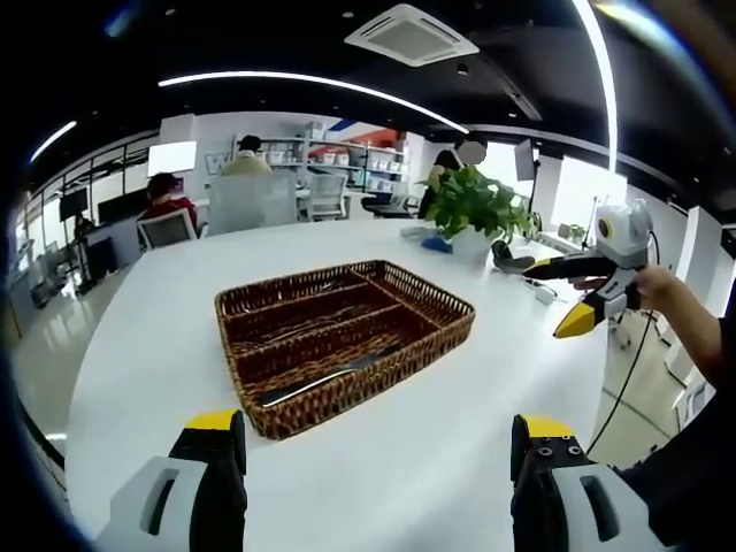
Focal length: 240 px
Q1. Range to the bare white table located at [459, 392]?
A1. The scene depth at the bare white table located at [459, 392] is 27.6 centimetres.

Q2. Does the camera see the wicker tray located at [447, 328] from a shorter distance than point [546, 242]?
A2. yes

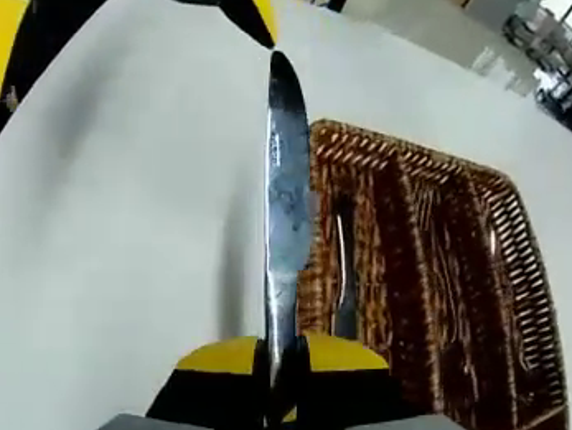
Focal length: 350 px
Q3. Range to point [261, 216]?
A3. The scene depth at point [261, 216] is 27.1 centimetres.

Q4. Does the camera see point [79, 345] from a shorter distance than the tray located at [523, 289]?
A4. yes

